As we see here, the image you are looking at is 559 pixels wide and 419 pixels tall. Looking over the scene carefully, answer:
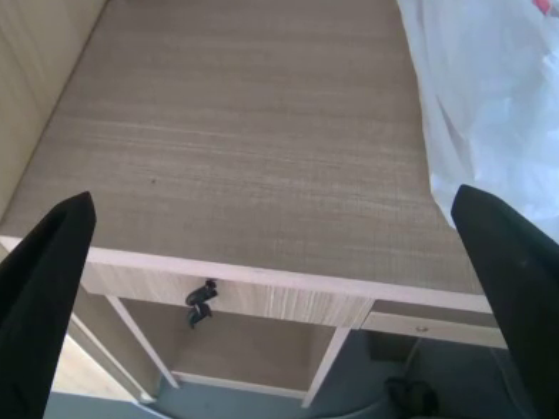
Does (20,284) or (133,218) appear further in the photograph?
(133,218)

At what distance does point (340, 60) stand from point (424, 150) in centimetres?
13.3

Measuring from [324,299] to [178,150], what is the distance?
18.4 cm

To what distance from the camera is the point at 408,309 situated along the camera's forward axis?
440 millimetres

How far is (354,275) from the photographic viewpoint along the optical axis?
0.348 metres

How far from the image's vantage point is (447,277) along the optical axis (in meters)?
0.355

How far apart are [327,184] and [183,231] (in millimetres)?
125

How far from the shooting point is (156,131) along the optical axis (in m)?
0.415

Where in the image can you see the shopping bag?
(528,104)

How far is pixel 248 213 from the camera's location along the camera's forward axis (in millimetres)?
373

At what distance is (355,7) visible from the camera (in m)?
0.533

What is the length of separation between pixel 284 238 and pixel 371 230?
0.224ft

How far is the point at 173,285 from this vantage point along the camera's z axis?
0.416m

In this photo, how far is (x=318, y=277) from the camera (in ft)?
1.142

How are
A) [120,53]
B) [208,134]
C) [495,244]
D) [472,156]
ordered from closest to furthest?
1. [495,244]
2. [472,156]
3. [208,134]
4. [120,53]

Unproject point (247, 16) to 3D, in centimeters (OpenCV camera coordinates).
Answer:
(-3.7, -21.2, 51.7)

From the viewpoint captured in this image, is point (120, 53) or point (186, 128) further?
point (120, 53)

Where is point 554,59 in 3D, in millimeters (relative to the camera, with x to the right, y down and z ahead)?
(157, -86, 289)
